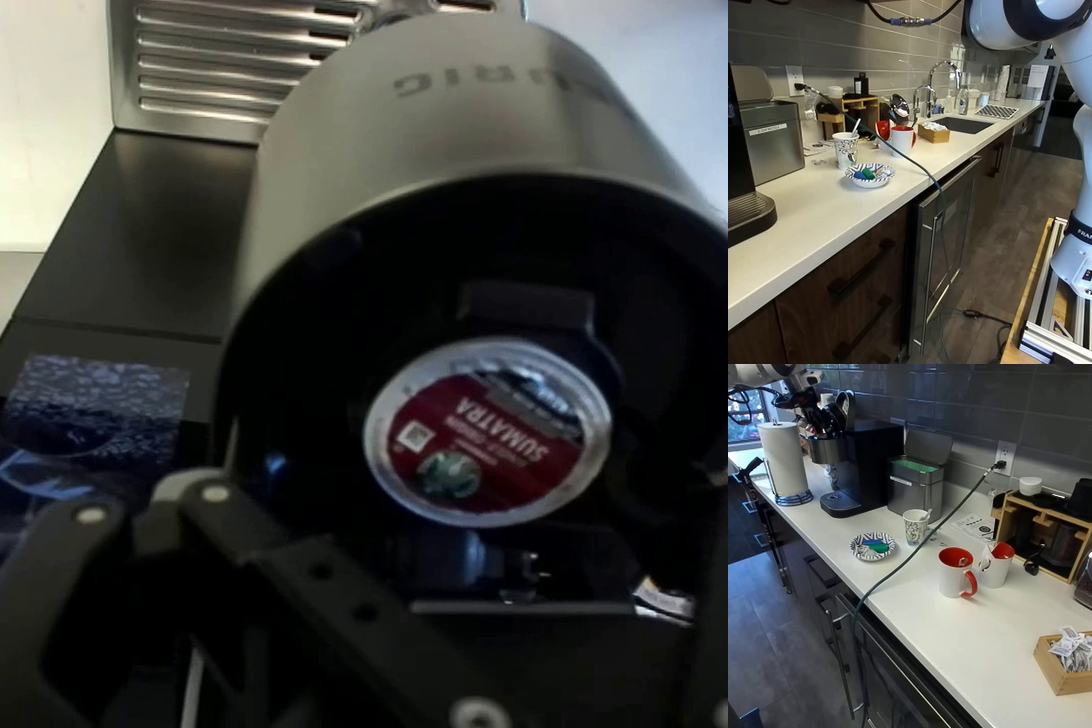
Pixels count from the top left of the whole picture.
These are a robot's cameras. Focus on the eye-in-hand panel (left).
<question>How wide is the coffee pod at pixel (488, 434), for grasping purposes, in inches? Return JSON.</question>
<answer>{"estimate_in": 2.0}</answer>
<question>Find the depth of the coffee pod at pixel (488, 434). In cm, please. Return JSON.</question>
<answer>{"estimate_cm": 15.1}</answer>
